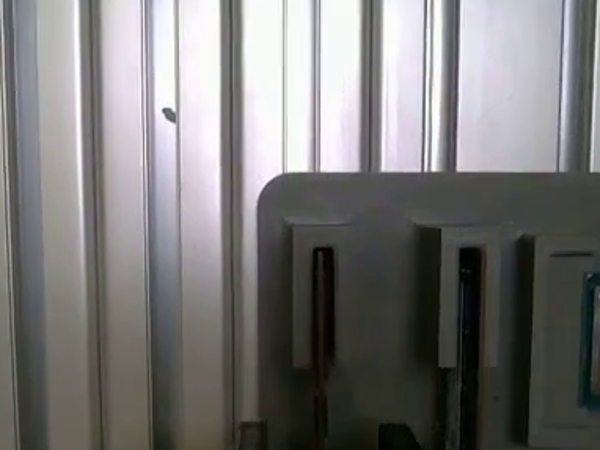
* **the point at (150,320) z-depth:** 178 mm
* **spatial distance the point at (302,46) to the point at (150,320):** 90 mm
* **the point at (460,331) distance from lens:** 155 mm
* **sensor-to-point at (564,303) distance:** 167 mm
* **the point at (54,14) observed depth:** 177 mm
